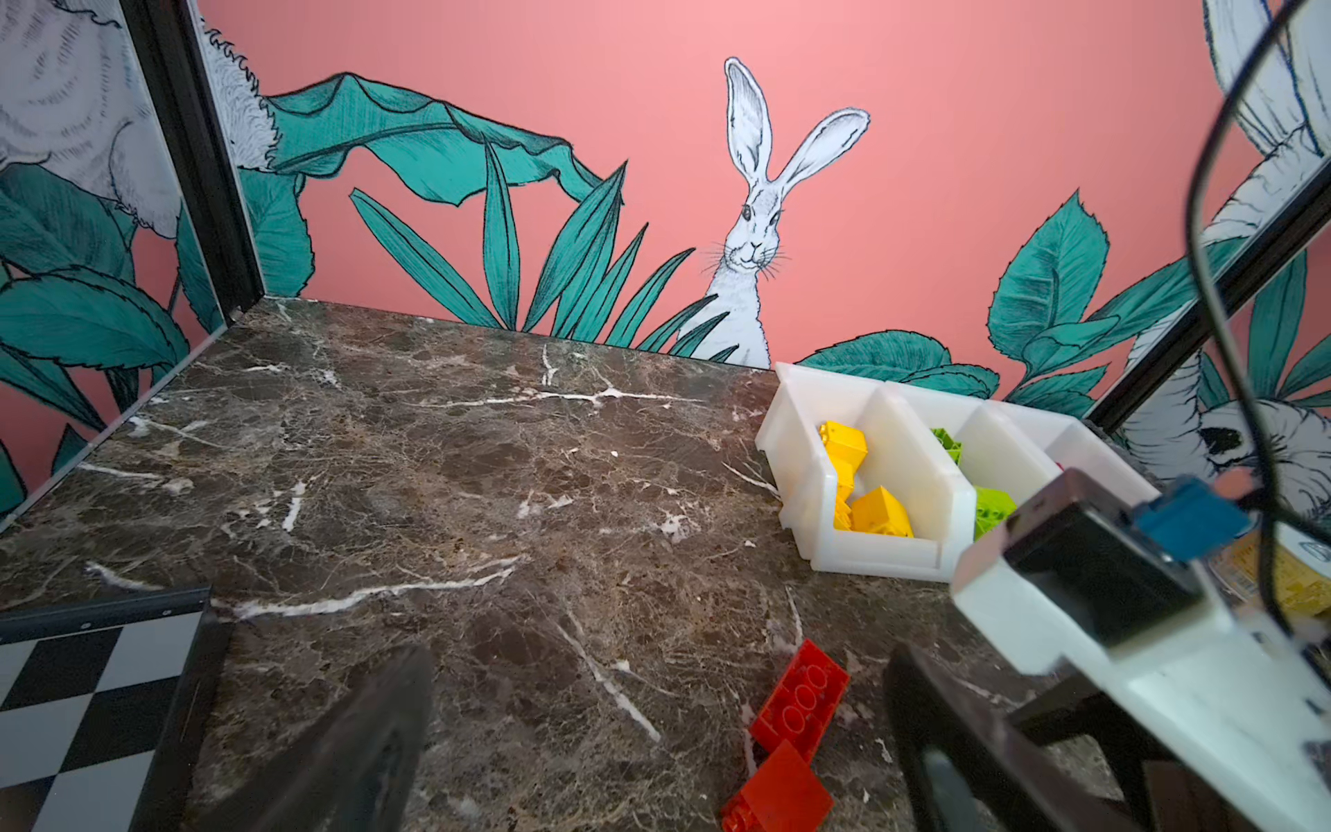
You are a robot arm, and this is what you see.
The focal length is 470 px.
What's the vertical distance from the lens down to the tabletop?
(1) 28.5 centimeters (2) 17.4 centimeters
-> (1)
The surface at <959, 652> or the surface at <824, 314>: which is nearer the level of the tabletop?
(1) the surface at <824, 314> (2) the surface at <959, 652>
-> (2)
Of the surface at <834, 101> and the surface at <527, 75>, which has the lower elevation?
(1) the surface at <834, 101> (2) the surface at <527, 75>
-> (2)
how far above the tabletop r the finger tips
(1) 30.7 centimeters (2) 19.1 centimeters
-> (2)
